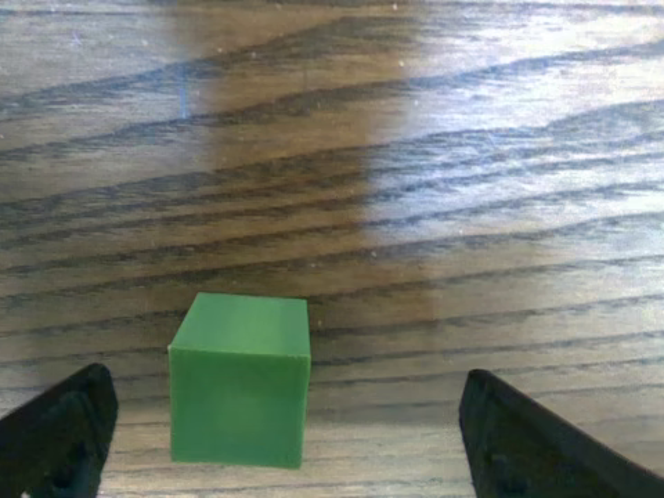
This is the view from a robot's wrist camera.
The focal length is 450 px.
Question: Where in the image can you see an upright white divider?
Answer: not visible

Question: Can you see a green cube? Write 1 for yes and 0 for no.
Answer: 1

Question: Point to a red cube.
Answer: red cube not found

